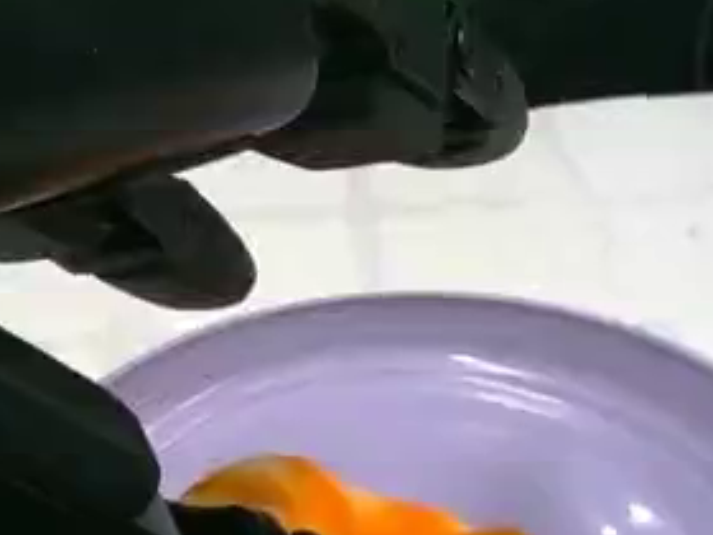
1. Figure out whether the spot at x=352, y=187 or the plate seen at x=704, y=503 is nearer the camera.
The plate seen at x=704, y=503.
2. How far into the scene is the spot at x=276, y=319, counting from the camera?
About 0.303 m.
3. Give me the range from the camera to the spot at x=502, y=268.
About 0.381 m.
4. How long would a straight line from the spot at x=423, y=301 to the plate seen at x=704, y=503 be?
About 0.101 m.
